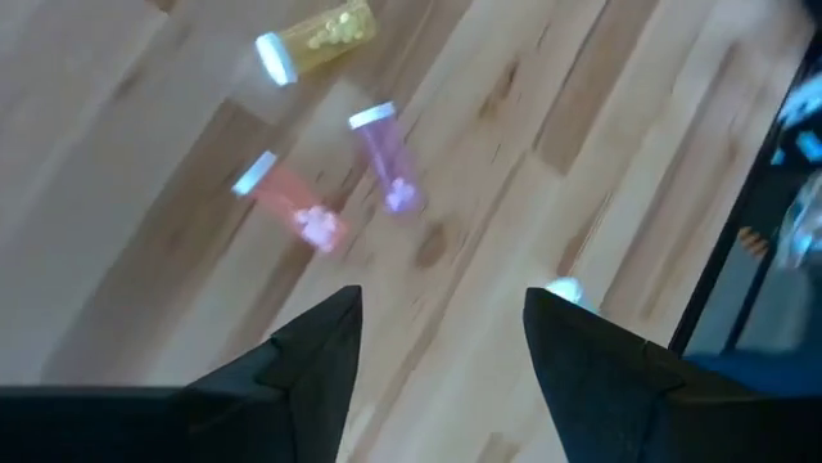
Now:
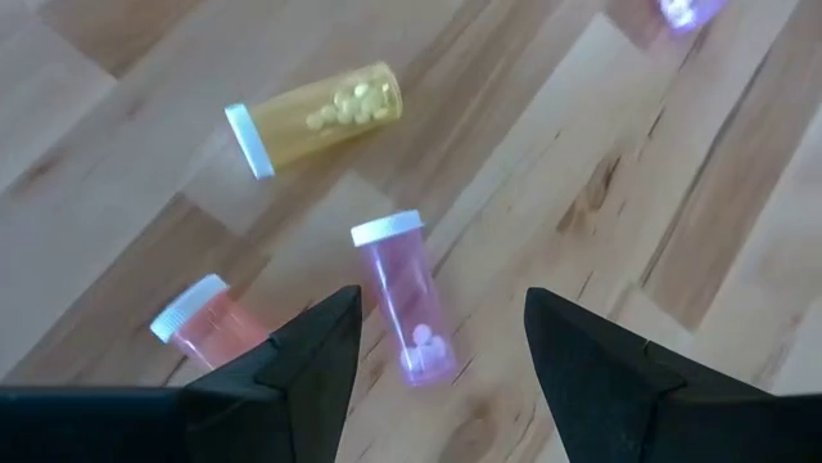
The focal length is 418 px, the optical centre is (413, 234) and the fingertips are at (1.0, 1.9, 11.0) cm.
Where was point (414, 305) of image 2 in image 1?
[392, 166]
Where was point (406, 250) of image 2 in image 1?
[385, 129]
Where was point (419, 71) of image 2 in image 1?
[381, 2]
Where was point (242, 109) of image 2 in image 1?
[272, 36]
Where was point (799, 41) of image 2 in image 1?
out of view
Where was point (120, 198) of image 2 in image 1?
[187, 103]
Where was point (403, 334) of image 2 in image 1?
[387, 184]
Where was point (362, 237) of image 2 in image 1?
[357, 122]
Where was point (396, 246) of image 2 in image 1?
[378, 127]
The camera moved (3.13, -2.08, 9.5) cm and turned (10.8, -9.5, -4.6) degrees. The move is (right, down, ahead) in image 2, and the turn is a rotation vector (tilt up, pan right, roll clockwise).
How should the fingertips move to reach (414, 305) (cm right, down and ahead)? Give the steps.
Match in image 1: (392, 166)
Lens distortion: small
Corrected for the turn = (392, 166) rotated by (-10.8, 9.5, 4.6) degrees = (464, 247)
Disparity in y = 247 - 305 = -58 px
Pixels from centre = 247 - 234 = 13 px
Depth = (focal length × move down - pixels from centre × move ahead) / disparity = (418 × (-2.08) - 13 × 9.5) / (-58) = (-869.44 - 123.5) / (-58) = -992.94 / (-58) = 17.1 cm
Right of the camera = (x - centre x) × depth / focal length = (414 - 413) × 17.1 / 418 = 0.0 cm
Down from the camera = (y - centre y) × depth / focal length = (305 - 234) × 17.1 / 418 = 2.9 cm
From the fingertips = (right, down, depth) - fingertips = (0.0, 2.9, 17.1) - (1.0, 1.9, 11.0) = (-1.0, 1.0, 6.1) cm
Between the fingers? no
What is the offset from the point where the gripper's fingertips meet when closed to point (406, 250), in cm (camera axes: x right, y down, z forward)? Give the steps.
Match in image 1: (385, 129)
Lens distortion: small
Corrected for the turn = (385, 129) rotated by (-10.8, 9.5, 4.6) degrees = (460, 211)
Disparity in x = 460 - 406 = 54 px
Pixels from centre = 460 - 413 = 47 px
Depth = (focal length × move right - pixels from centre × move ahead) / disparity = (418 × 3.13 - 47 × 9.5) / 54 = (1308.34 - 446.5) / 54 = 861.84 / 54 = 16.0 cm
Right of the camera = (x - centre x) × depth / focal length = (406 - 413) × 16.0 / 418 = -0.3 cm
Down from the camera = (y - centre y) × depth / focal length = (250 - 234) × 16.0 / 418 = 0.6 cm
From the fingertips = (right, down, depth) - fingertips = (-0.3, 0.6, 16.0) - (1.0, 1.9, 11.0) = (-1.3, -1.3, 5.0) cm
Between the fingers? no
